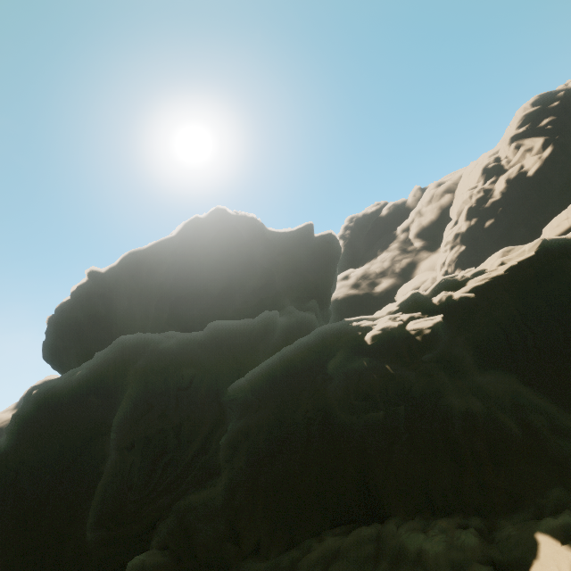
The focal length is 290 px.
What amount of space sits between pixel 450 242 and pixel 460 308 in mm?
54367

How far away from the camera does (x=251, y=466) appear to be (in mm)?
15250

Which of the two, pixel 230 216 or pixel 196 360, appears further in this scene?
pixel 230 216

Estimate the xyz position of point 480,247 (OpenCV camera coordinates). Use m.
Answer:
(39.94, -7.77, 58.50)

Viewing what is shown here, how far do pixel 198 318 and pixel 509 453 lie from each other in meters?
32.3

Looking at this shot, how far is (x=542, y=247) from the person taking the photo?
698 inches

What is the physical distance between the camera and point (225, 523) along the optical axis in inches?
579

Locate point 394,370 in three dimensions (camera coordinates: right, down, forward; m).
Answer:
(5.56, 4.34, 14.53)

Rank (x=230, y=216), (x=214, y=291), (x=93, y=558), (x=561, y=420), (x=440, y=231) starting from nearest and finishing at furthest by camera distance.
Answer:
(x=561, y=420) → (x=93, y=558) → (x=214, y=291) → (x=230, y=216) → (x=440, y=231)

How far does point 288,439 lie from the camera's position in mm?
15812

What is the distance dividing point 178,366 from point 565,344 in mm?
23155

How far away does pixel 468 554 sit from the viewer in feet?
28.5

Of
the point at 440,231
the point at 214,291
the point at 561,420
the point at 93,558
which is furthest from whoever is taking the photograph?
the point at 440,231

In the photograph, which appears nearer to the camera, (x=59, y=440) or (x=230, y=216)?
(x=59, y=440)

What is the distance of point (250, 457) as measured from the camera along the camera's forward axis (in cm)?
1527

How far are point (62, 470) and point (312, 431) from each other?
49.6 feet

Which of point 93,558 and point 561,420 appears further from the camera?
point 93,558

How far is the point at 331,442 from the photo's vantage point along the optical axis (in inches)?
599

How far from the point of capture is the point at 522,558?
812cm

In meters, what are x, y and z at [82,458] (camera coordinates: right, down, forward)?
(-12.55, 10.68, 17.66)

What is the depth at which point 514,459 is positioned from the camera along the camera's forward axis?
38.3ft

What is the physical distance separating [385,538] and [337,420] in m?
5.36

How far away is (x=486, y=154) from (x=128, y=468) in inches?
3350
